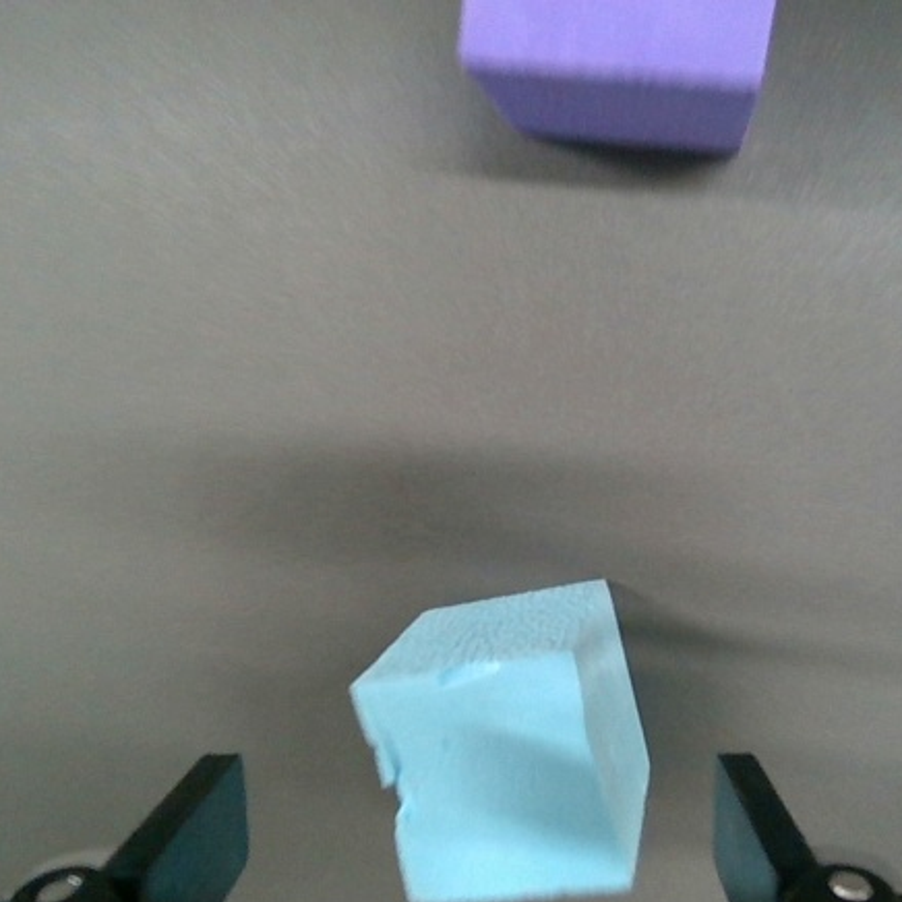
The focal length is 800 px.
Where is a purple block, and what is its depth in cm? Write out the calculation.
Location: (617, 65)
Edge pixels: (474, 78), (762, 78)
Size in pixels = 762 - 474 = 288 px
Real size ~ 6.1 cm
Depth = focal length * real size / size in pixels = 800 * 6.1 / 288 = 16.9 cm
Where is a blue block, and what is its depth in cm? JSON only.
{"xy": [507, 749], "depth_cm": 17.5}
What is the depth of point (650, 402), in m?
0.23
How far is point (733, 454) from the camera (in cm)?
22.7
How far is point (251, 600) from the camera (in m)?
0.27
